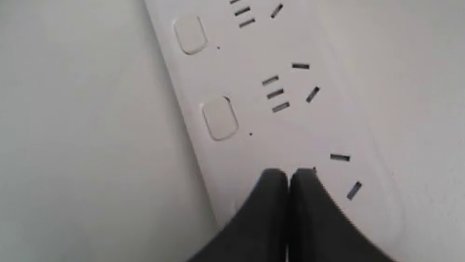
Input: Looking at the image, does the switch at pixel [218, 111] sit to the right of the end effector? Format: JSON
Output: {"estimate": false}
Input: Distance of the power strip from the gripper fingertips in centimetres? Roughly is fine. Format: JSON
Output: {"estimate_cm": 8}
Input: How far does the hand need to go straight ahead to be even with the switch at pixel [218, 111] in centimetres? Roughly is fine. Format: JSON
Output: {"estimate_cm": 8}
